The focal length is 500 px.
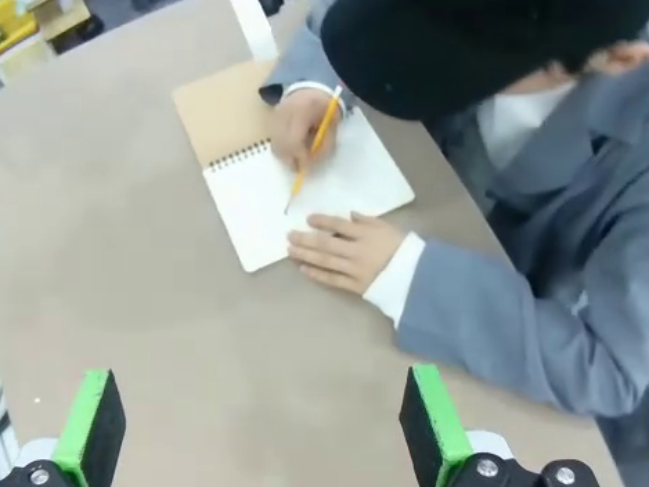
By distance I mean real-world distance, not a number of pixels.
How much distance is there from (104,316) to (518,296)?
43.8 centimetres

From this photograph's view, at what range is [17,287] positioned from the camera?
53.0cm

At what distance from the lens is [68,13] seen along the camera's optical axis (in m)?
1.691

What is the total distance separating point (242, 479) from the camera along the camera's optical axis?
45.7 cm

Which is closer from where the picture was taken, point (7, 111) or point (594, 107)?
point (594, 107)

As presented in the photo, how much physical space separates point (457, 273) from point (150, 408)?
1.123 feet

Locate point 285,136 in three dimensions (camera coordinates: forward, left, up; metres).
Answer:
(0.523, 0.041, 0.114)

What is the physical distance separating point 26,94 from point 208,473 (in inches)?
23.30

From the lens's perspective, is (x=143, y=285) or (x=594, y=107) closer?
(x=594, y=107)

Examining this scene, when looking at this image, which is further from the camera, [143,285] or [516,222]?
[516,222]

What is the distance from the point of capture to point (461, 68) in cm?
30.3

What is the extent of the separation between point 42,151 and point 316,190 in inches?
14.93

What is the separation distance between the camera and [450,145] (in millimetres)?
700

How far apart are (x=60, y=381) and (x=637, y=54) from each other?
2.022 feet

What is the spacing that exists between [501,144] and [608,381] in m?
0.315

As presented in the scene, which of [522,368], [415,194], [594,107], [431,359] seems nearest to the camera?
[594,107]

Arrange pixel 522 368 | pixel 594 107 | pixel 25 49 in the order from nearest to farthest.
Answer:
pixel 594 107, pixel 522 368, pixel 25 49

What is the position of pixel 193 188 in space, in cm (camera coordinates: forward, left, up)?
(57.6, 15.4, 6.5)

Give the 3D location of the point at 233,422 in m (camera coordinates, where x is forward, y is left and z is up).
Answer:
(0.478, 0.091, -0.180)

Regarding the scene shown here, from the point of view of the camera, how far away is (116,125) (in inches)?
24.16

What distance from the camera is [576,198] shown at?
0.481 metres

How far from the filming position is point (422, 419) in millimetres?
116

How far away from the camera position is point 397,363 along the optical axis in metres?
0.501
